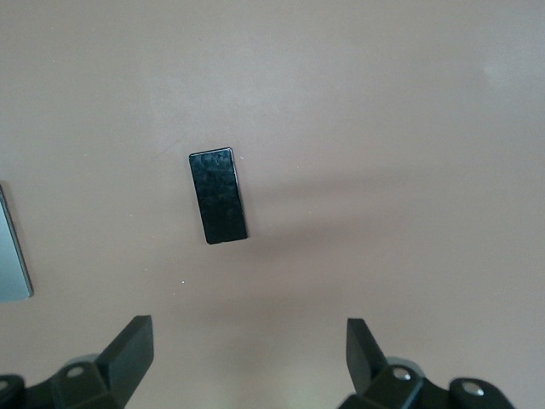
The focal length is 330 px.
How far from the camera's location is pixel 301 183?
0.559 meters

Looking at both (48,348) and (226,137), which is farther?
(48,348)

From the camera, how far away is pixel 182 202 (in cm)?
56.1

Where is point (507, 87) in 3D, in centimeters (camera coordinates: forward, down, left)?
(53.4, -19.4, -38.1)

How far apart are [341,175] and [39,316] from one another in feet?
1.969

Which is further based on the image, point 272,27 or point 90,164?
point 90,164

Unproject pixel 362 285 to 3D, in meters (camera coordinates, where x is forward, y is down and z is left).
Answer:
(0.598, 0.144, -0.159)

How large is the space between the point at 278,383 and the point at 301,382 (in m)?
0.043

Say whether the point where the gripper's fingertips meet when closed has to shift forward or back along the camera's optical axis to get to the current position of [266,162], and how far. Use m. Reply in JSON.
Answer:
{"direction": "forward", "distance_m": 0.387}

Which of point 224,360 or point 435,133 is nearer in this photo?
point 435,133

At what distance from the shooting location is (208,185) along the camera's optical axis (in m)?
0.551

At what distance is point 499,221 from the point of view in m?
0.580

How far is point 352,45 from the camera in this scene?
1.696 ft

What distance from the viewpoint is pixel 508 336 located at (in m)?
0.626

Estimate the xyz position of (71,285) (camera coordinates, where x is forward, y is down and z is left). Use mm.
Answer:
(586, 144, 365)

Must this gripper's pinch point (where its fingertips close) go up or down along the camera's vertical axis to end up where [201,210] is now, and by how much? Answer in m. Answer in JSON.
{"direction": "up", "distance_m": 0.053}

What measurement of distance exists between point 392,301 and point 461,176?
25.2 cm

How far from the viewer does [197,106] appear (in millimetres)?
530

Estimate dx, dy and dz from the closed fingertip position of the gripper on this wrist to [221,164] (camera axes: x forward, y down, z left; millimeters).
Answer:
(381, -127, 76)

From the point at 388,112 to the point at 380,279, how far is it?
11.47 inches

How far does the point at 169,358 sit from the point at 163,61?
1.726 ft

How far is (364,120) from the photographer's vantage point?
54.1cm

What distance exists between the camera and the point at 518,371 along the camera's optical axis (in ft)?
2.108

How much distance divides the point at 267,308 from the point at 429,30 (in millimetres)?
539

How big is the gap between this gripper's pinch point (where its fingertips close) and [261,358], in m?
0.514
